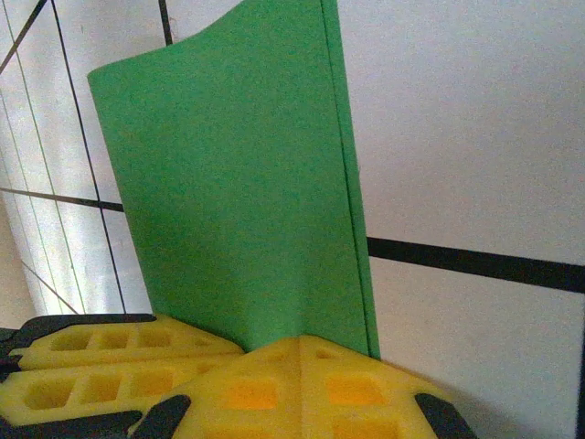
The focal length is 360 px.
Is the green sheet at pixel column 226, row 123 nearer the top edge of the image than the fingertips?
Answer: yes
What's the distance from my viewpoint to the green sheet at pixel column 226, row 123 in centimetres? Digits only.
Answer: 9
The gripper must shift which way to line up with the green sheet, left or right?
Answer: left
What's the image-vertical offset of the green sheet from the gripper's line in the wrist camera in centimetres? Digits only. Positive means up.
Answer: 5
